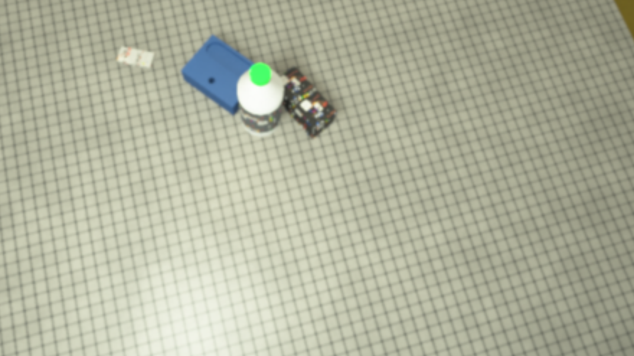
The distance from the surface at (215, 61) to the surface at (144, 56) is 0.131 metres.
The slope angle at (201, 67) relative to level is 0°.
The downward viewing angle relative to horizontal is 76°.
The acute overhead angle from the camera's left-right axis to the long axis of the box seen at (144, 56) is 10°.
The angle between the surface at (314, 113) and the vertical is 89°.
